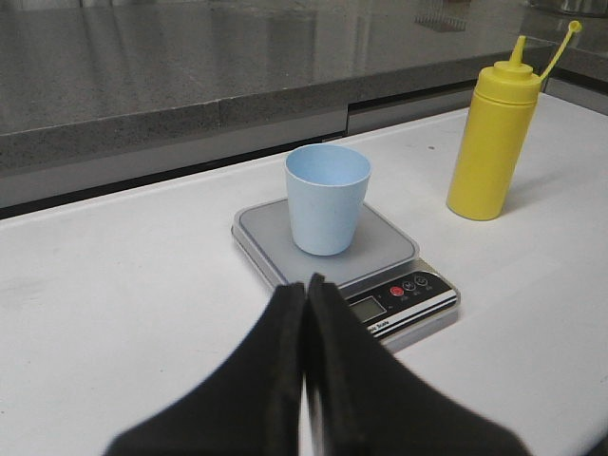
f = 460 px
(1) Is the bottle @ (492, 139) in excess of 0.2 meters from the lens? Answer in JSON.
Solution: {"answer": true}
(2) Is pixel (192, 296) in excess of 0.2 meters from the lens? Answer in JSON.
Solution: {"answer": true}
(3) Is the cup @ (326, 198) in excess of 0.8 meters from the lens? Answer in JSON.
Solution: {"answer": false}
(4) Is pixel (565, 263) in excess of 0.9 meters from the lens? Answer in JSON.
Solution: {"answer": false}
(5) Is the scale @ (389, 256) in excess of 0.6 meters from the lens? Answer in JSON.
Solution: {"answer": false}
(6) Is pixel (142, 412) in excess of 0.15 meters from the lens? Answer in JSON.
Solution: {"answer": true}
